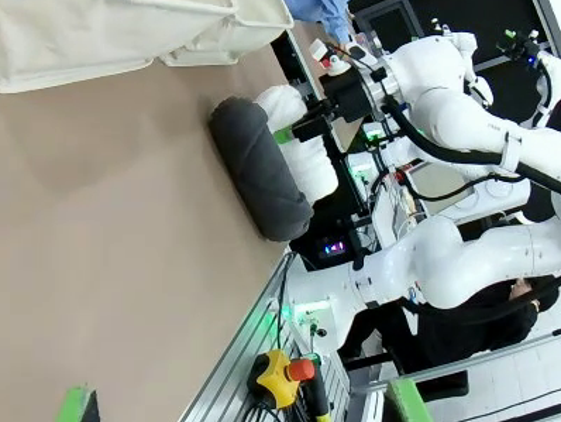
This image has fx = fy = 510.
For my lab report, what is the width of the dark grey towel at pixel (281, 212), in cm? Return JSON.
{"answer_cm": 7.4}
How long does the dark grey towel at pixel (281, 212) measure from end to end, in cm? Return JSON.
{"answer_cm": 21.0}
